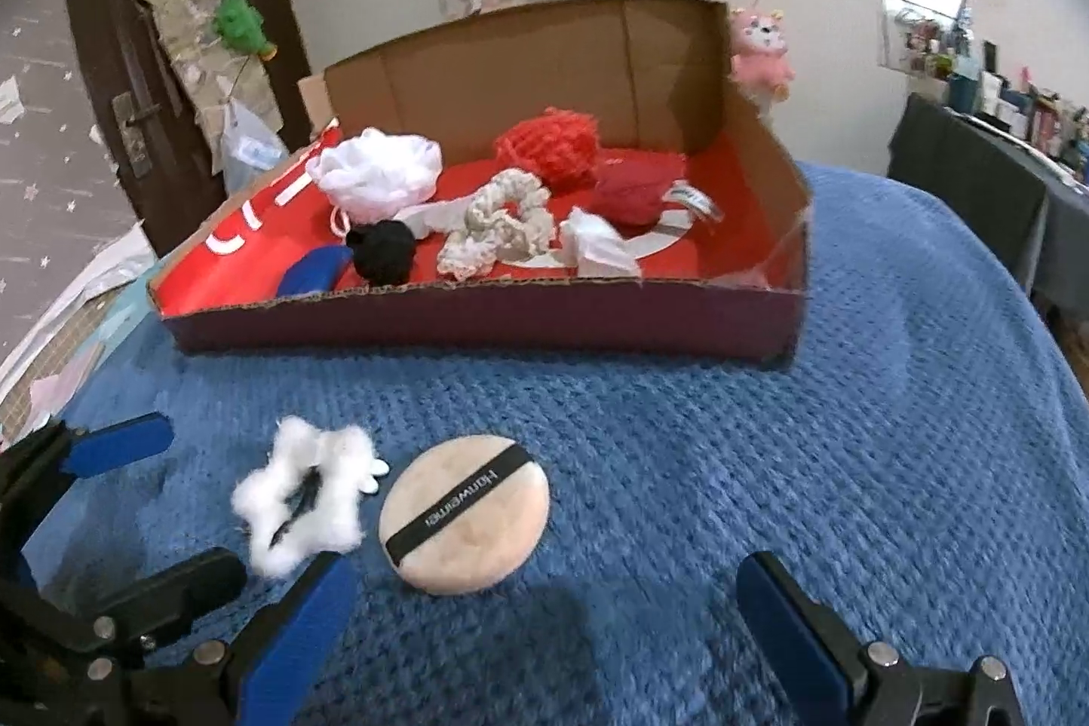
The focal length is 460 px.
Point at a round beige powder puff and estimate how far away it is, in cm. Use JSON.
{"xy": [469, 534], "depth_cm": 12.7}
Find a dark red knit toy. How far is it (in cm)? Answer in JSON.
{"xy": [553, 146], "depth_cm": 25.6}
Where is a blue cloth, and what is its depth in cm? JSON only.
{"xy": [587, 718], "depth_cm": 9.8}
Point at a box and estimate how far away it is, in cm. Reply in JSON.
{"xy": [641, 64], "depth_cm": 26.8}
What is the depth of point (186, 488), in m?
0.171
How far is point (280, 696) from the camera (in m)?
0.065
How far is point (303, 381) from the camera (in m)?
0.202
